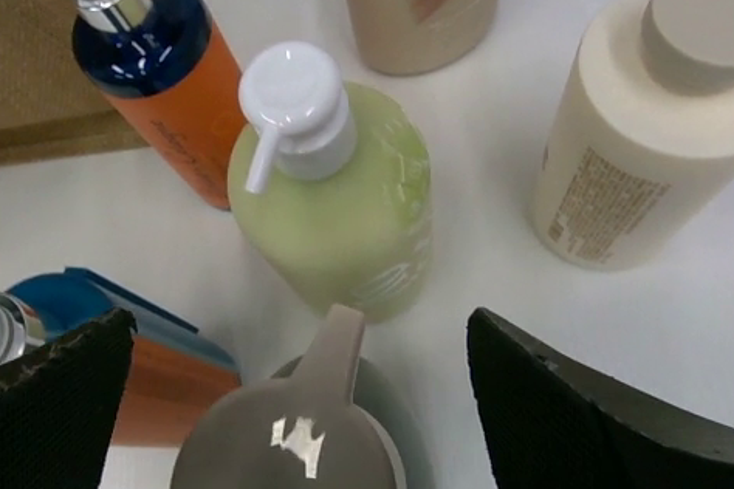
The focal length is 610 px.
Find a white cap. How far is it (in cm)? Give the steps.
Position in the image: (291, 92)
Opposite edges: (292, 41), (302, 179)
Size in the image = √((302 − 292)² + (179 − 41)²) = 138 px
True size ≈ 4.2 cm
Depth = focal length × true size ÷ size in the image = 610 × 4.2 ÷ 138 = 18.6 cm
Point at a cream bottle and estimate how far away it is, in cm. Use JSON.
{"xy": [688, 79], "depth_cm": 17.5}
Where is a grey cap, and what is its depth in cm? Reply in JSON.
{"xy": [725, 14], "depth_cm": 17.0}
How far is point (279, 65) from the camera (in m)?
0.174
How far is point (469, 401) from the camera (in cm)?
29.2
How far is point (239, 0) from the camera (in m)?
0.401
